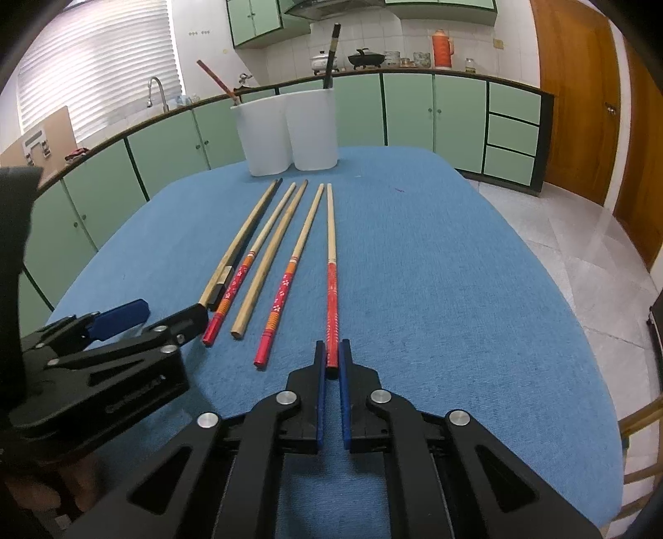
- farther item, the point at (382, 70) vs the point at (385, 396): the point at (382, 70)
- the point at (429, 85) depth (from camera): 1217mm
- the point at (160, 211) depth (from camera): 351mm
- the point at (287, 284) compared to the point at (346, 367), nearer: the point at (346, 367)
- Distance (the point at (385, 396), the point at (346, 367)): 26mm
